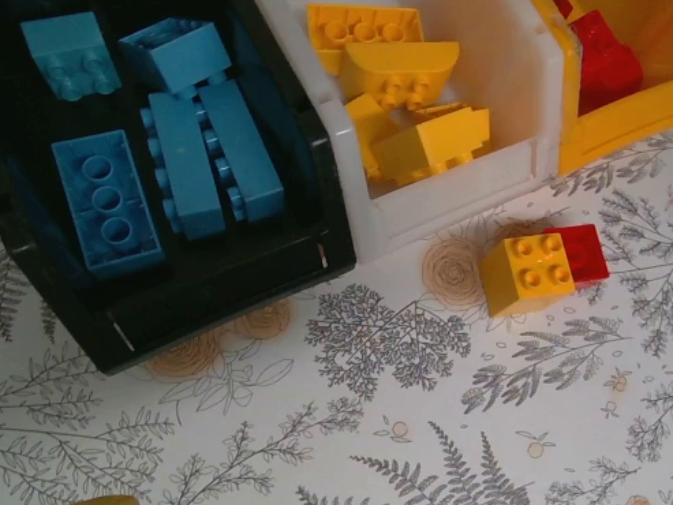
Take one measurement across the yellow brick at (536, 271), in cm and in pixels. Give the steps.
Physical size ≈ 4.5 cm
Edges: (484, 283), (568, 264)
Size in pixels = sqrt((568 - 484)^2 + (283 - 264)^2) = 86 px
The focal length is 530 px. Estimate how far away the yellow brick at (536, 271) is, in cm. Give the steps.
Distance from the camera = focal length * physical size / size in pixels = 530 * 4.5 / 86 = 27.7 cm
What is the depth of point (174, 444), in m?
0.245
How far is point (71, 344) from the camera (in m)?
0.246
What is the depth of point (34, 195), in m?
0.203
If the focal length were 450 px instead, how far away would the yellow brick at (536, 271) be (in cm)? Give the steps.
Distance from the camera = focal length * physical size / size in pixels = 450 * 4.5 / 86 = 23.5 cm
